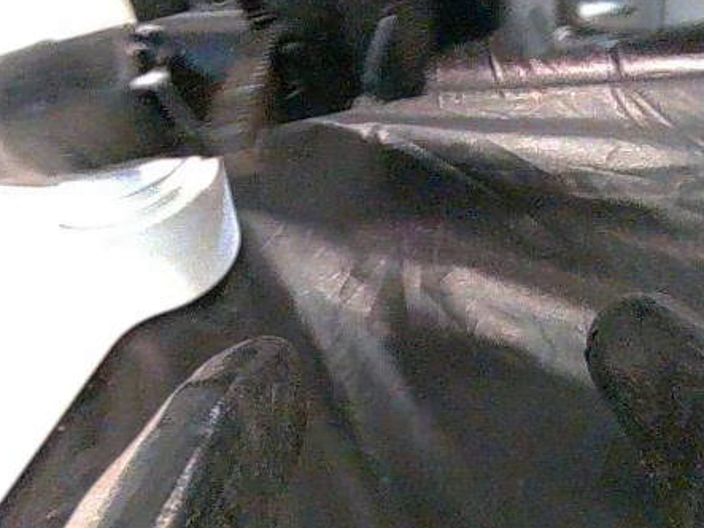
Query: Can you tell how far pixel x=520, y=115 is from the camera (mm)? Tell me briefly.
Result: Maybe 234 mm.
Query: Say the depth of pixel x=162, y=357. Give it in mm. Tell me briefly.
Result: Looks like 174 mm.
Query: I need to know: is pixel x=3, y=485 over 300 mm from the camera?
Result: No
Query: Find the depth of pixel x=572, y=269. Give it in mm. Tell me briefly.
Result: About 180 mm from the camera.
